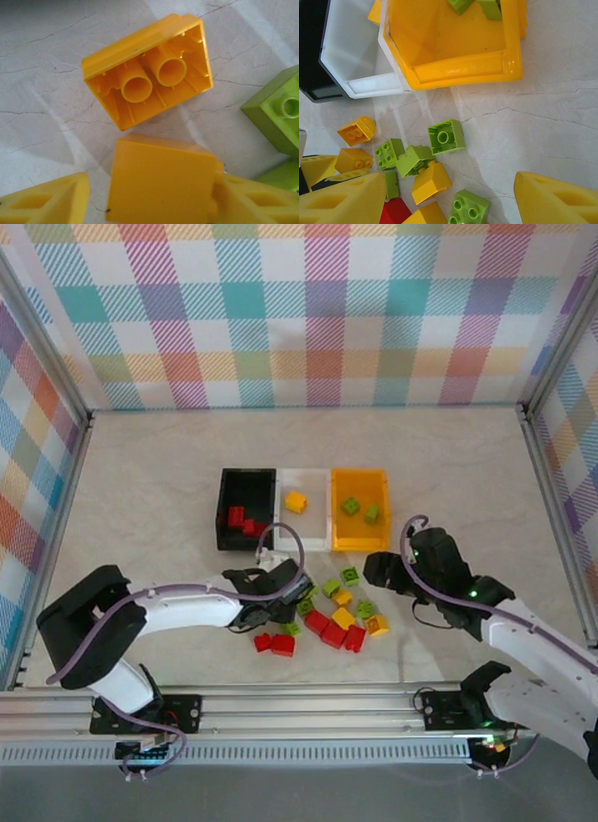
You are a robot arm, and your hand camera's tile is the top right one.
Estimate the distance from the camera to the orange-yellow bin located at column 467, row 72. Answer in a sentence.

The camera is 6.7 inches from the orange-yellow bin located at column 467, row 72.

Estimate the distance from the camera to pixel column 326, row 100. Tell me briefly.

The camera is 12.4 inches from pixel column 326, row 100.

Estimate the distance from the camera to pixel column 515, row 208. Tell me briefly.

The camera is 6.6 inches from pixel column 515, row 208.

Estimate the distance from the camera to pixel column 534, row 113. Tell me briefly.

The camera is 6.8 inches from pixel column 534, row 113.

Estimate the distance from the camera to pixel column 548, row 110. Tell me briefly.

The camera is 6.6 inches from pixel column 548, row 110.

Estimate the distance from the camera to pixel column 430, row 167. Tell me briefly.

The camera is 8.0 inches from pixel column 430, row 167.

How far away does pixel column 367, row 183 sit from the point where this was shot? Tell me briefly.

It's about 3.0 inches away.

